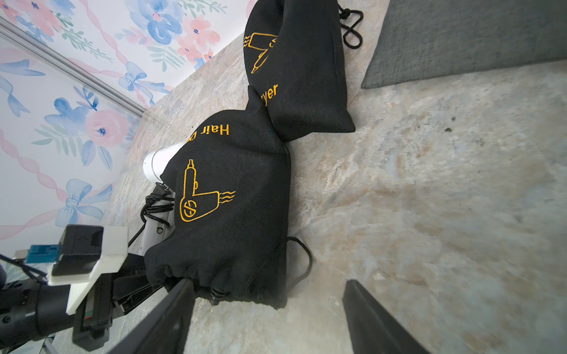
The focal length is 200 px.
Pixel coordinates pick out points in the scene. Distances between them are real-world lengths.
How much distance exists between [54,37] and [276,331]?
0.948 metres

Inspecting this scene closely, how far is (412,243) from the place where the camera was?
7.27 inches

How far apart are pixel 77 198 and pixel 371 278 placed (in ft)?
2.836

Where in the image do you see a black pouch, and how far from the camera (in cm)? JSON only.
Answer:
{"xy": [230, 198], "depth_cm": 22.8}

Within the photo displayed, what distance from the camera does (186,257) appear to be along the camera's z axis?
0.205 meters

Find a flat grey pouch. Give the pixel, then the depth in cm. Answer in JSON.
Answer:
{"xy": [476, 37], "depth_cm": 19.5}

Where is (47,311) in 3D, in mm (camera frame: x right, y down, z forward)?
(-233, 131, 207)

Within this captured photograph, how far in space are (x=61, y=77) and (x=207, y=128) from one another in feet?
2.574

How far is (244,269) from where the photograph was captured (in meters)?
0.200

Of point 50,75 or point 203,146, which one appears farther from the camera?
point 50,75

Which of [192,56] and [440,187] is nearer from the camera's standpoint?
[440,187]

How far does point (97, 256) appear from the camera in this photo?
195 millimetres

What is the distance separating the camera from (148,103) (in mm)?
809

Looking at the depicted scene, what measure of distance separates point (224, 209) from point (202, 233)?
3.3 cm

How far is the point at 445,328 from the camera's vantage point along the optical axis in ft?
0.506

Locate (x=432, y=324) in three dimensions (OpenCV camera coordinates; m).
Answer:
(0.130, 0.110, 0.159)

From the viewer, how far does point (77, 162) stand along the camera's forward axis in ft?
2.187

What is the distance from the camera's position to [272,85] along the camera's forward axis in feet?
0.855

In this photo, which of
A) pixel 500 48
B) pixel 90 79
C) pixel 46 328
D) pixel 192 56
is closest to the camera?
pixel 500 48
